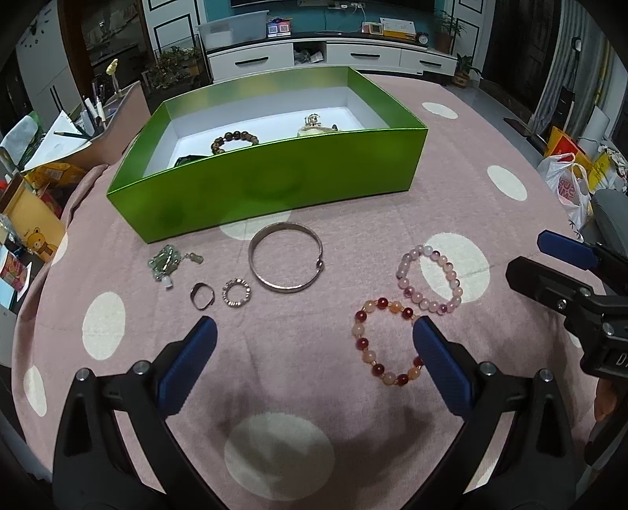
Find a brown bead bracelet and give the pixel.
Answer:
[234, 141]

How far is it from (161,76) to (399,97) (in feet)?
6.086

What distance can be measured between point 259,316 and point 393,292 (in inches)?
3.99

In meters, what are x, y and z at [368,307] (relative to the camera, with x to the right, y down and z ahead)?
(0.038, 0.041, 0.164)

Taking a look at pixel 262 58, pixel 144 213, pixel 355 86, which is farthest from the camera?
pixel 262 58

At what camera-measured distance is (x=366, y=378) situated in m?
0.140

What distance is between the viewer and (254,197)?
7.65 inches

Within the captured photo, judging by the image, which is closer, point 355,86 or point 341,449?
point 341,449

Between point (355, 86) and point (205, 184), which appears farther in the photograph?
point (355, 86)

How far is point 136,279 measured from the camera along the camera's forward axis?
183 millimetres

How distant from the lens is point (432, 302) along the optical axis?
163 mm

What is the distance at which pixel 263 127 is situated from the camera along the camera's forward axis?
0.305m

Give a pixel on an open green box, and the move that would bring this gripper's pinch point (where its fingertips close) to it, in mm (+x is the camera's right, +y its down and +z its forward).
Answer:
[275,173], offset (-29, -93, 48)

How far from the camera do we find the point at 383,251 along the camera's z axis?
194mm

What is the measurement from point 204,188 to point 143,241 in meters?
0.107

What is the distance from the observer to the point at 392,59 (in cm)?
140.3

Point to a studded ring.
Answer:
(236, 292)

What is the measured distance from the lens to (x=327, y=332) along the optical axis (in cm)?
15.9

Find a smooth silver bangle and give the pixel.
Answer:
[287,257]

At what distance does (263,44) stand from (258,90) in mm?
1517

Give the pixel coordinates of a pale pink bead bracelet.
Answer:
(432,279)

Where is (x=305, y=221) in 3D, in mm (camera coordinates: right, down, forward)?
(-7, -24, 212)

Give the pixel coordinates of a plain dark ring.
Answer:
(202, 296)
